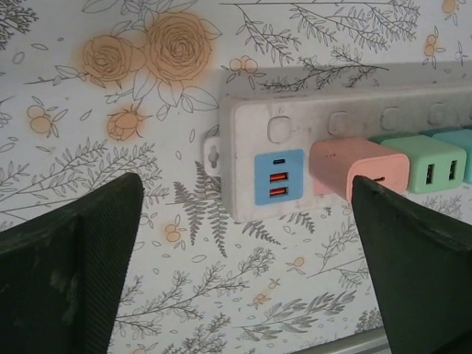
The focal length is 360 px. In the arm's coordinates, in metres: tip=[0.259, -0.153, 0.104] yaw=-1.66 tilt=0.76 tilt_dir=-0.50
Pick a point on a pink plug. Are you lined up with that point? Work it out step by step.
Pink plug: at (336, 160)
Going straight down, the gripper lands at: (195, 140)
Offset right in the picture ≈ 0.069 m
Offset up in the picture ≈ -0.006 m
Picture right, in the arm's axes = (cos(yaw), sin(yaw)) = (cos(-1.66), sin(-1.66)) = (-0.089, -0.996)
Picture up, in the arm's axes = (-sin(yaw), cos(yaw)) = (0.996, -0.089)
Move = offset right × picture right + offset up × picture up = 0.069 × (-0.089, -0.996) + (-0.006) × (0.996, -0.089) = (-0.012, -0.068) m
Goal = tip + move = (0.259, -0.153) + (-0.012, -0.068) = (0.247, -0.221) m
Length of the move = √((-0.012)² + (-0.068)²) = 0.069 m
Lined up (within 0.02 m)? 0.069 ≥ 0.02, so no
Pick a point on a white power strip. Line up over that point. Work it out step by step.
White power strip: at (376, 111)
Going straight down, the gripper lands at: (195, 140)
Offset right in the picture ≈ 0.117 m
Offset up in the picture ≈ 0.017 m
Picture right, in the arm's axes = (cos(yaw), sin(yaw)) = (cos(-1.66), sin(-1.66)) = (-0.089, -0.996)
Picture up, in the arm's axes = (-sin(yaw), cos(yaw)) = (0.996, -0.089)
Move = offset right × picture right + offset up × picture up = 0.117 × (-0.089, -0.996) + 0.017 × (0.996, -0.089) = (0.007, -0.118) m
Goal = tip + move = (0.259, -0.153) + (0.007, -0.118) = (0.266, -0.271) m
Length of the move = √(0.007² + (-0.118)²) = 0.118 m
Already lined up (within 0.02 m)? 0.118 ≥ 0.02, so no
